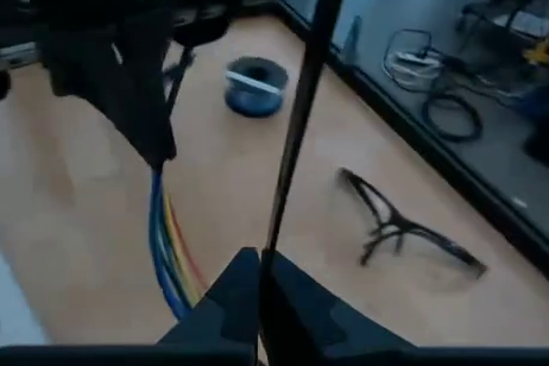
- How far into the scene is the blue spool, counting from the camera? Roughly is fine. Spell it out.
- Four hundred thirteen millimetres.
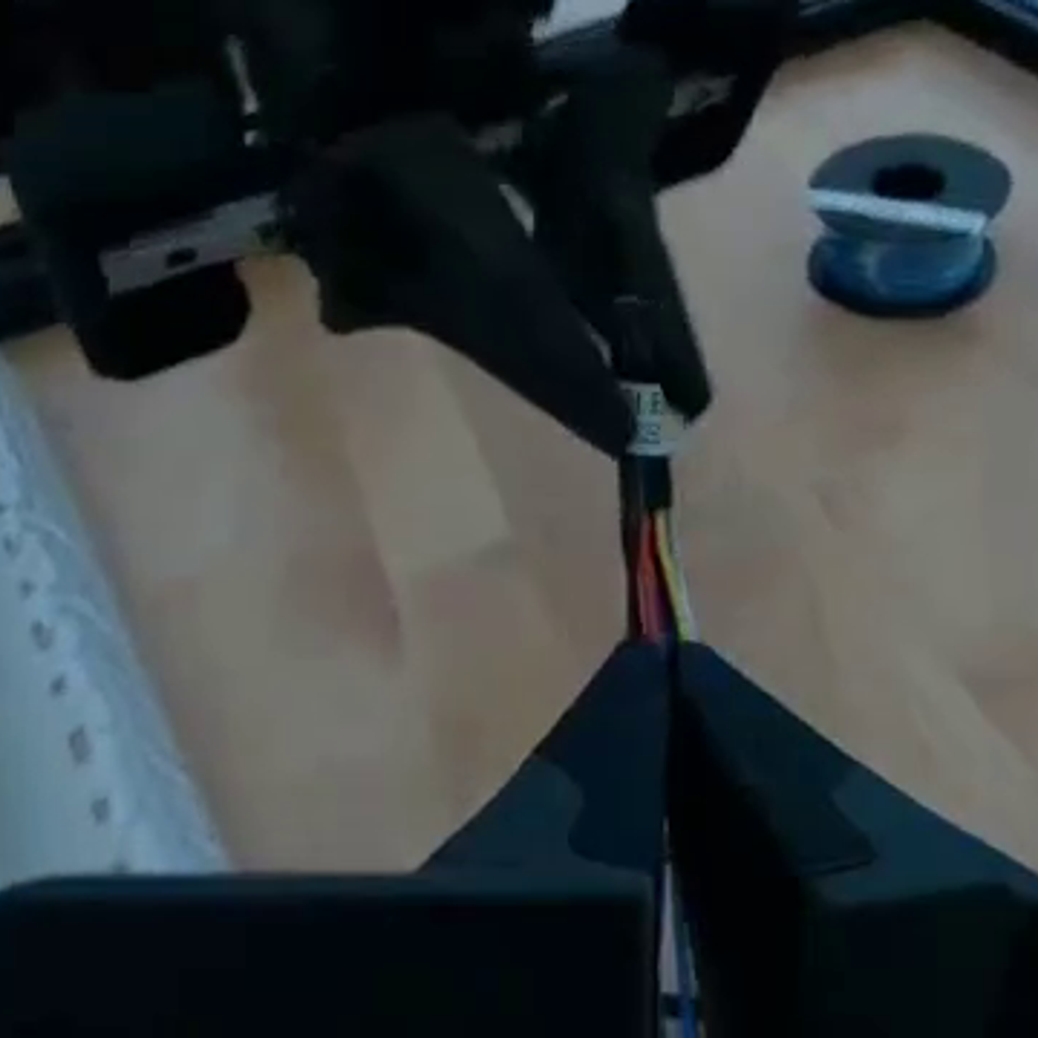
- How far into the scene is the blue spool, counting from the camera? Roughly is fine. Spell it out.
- Three hundred thirty-three millimetres.
